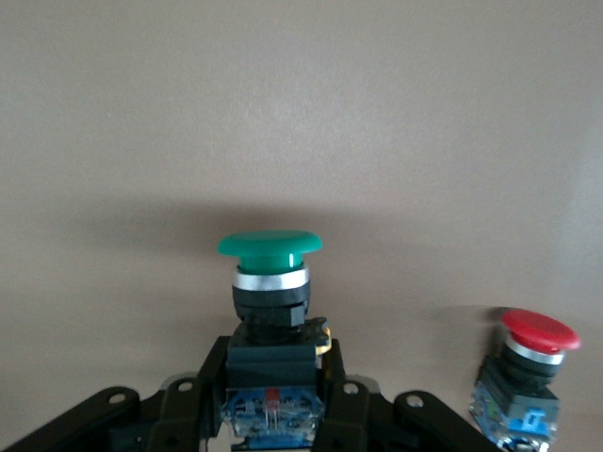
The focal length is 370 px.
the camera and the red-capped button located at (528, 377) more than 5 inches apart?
yes
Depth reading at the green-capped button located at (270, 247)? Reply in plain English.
Roughly 4.9 inches.
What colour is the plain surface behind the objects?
The surface is a greyish beige.
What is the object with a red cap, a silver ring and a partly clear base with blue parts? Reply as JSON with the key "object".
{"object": "push button"}
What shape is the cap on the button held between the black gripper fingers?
The cap is round and wide, like a mushroom top.
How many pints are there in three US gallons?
24 pints
